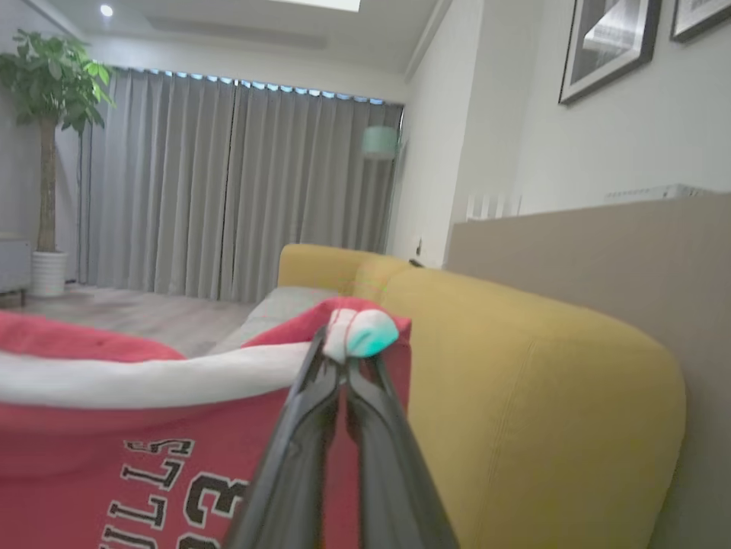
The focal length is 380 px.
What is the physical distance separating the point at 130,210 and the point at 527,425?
3870 millimetres

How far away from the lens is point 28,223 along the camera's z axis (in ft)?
8.989

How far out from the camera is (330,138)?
141.70 inches

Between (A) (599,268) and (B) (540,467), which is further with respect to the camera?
(A) (599,268)

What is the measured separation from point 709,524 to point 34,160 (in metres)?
3.997

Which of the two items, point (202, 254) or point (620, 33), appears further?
point (202, 254)

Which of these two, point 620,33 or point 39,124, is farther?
point 39,124

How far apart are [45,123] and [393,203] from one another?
2.817 metres

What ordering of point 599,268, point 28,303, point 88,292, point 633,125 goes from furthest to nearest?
point 88,292
point 28,303
point 633,125
point 599,268

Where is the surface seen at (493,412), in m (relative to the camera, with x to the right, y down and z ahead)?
(0.187, 0.203, 0.549)

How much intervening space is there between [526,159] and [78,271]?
3.845m

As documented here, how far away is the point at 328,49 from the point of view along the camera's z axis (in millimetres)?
3365

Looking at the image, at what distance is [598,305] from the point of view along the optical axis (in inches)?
31.09

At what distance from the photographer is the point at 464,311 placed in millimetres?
755

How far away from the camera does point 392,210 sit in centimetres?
347.8

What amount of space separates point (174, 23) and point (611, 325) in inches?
148.61

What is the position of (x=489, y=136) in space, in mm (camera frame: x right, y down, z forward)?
(564, -630, 1813)

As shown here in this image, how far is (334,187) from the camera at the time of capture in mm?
3638

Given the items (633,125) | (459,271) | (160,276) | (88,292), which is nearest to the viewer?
(633,125)

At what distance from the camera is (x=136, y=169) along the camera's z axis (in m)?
3.403

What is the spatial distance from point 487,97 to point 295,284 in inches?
72.70

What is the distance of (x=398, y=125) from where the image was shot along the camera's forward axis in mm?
3671

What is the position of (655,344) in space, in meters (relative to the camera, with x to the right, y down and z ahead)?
(0.430, 0.104, 0.569)
